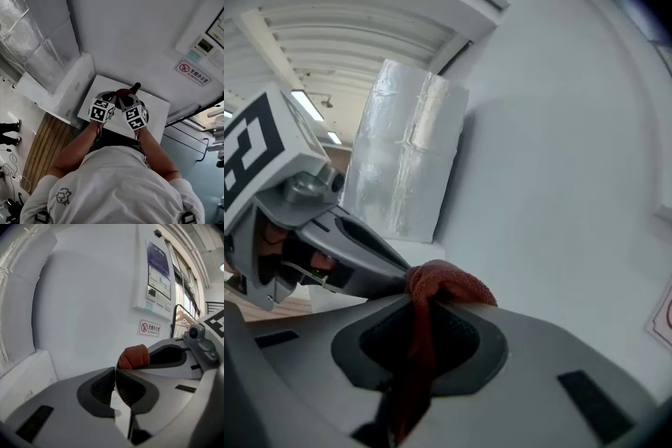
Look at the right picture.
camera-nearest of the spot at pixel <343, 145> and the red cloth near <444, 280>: red cloth near <444, 280>
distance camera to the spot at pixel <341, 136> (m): 3.11
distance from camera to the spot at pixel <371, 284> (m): 0.08
